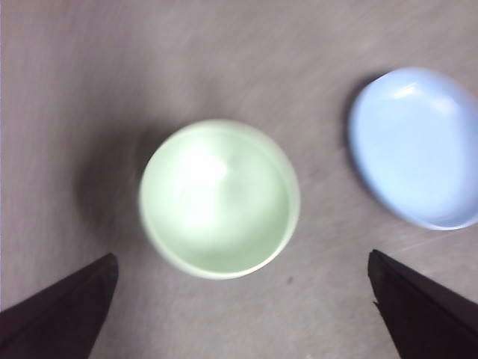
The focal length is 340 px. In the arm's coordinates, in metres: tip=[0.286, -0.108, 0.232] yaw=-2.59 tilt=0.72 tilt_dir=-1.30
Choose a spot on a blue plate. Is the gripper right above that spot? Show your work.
Blue plate: pixel (414, 126)
Spot straight below the gripper: (193, 282)
Gap right in the picture: about 0.268 m
Gap up in the picture: about 0.189 m
Picture right, in the arm's axes = (cos(yaw), sin(yaw)) = (cos(-2.59), sin(-2.59)) = (-0.852, -0.524)
Picture up, in the arm's axes = (-sin(yaw), cos(yaw)) = (0.524, -0.852)
Move = gap right * picture right + gap up * picture up = 0.268 * (-0.852, -0.524) + 0.189 * (0.524, -0.852) = (-0.129, -0.301) m
New position = tip + move = (0.286, -0.108) + (-0.129, -0.301) = (0.157, -0.409) m
Length of the move = sqrt((-0.129)^2 + (-0.301)^2) = 0.327 m
Lined up (within 0.02 m)? 0.327 >= 0.02, so no
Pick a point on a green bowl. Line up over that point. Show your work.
Green bowl: pixel (219, 197)
Spot straight below the gripper: (193, 282)
Gap right in the picture: about 0.022 m
Gap up in the picture: about 0.082 m
Picture right, in the arm's axes = (cos(yaw), sin(yaw)) = (cos(-2.59), sin(-2.59)) = (-0.852, -0.524)
Picture up, in the arm's axes = (-sin(yaw), cos(yaw)) = (0.524, -0.852)
Move = gap right * picture right + gap up * picture up = 0.022 * (-0.852, -0.524) + 0.082 * (0.524, -0.852) = (0.024, -0.081) m
New position = tip + move = (0.286, -0.108) + (0.024, -0.081) = (0.310, -0.189) m
Length of the move = sqrt(0.024^2 + (-0.081)^2) = 0.084 m
Lined up to begin with (within 0.02 m)? 0.084 >= 0.02, so no
